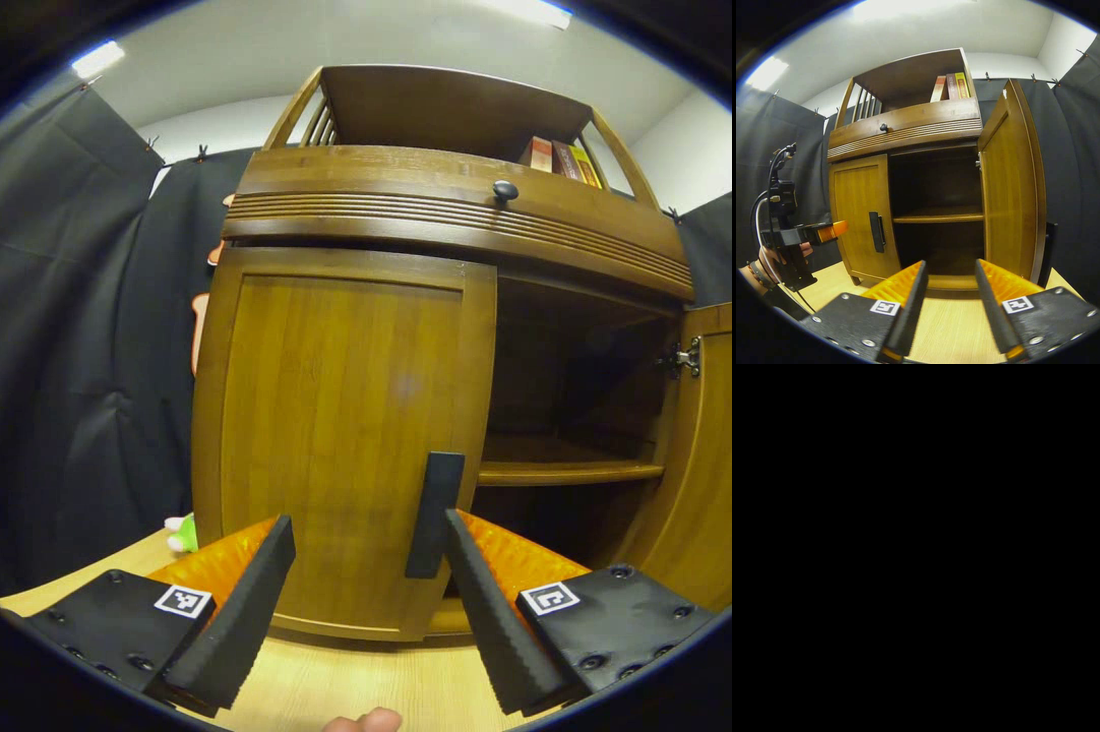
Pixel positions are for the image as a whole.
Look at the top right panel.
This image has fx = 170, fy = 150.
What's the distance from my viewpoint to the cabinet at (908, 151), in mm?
Approximately 487 mm.
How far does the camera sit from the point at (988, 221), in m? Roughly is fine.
Approximately 0.35 m.
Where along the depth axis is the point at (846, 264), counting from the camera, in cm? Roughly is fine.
It's 57 cm away.
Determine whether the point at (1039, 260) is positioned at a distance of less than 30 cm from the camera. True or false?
true
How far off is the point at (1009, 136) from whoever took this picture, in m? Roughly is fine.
I'd say 0.17 m.
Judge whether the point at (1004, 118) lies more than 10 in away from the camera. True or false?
false
